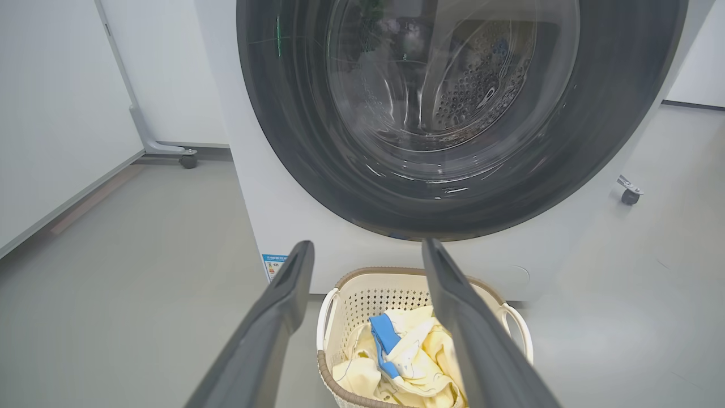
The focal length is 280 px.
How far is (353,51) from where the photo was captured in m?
0.339

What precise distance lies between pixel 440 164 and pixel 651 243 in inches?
31.21

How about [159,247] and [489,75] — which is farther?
[159,247]

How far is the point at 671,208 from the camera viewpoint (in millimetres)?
897

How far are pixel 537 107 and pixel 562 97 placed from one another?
0.033 meters

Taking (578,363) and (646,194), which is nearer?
(578,363)

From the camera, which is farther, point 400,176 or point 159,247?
point 159,247

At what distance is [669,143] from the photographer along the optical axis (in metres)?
1.388

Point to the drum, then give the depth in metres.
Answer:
[476, 90], 0.380 metres

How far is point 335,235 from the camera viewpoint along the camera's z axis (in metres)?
0.471

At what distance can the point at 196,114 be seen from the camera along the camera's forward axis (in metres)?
0.963

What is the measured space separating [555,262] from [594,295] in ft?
0.744

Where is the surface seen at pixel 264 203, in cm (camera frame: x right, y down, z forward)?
(-15.3, 1.1, 44.0)

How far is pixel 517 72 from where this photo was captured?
13.99 inches

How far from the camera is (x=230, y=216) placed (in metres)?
0.806

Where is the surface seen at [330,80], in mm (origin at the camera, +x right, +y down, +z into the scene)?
(-39, -143, 345)

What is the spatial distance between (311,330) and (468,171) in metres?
0.400

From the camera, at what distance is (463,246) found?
0.478 m
